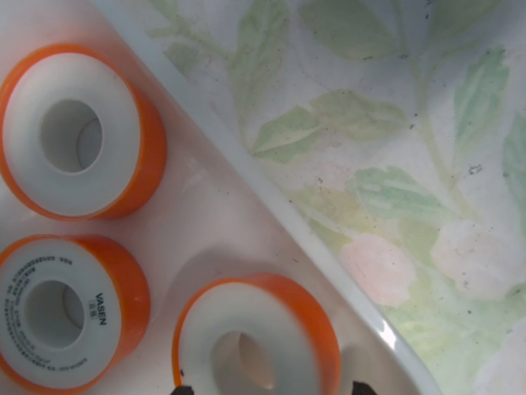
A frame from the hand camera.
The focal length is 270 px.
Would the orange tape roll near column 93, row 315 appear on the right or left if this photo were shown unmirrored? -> left
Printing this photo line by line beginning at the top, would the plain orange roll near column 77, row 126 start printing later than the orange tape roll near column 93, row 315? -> no
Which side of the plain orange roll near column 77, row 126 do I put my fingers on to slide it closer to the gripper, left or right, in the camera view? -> left
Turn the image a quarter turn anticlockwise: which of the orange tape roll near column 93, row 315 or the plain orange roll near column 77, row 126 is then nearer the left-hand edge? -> the plain orange roll
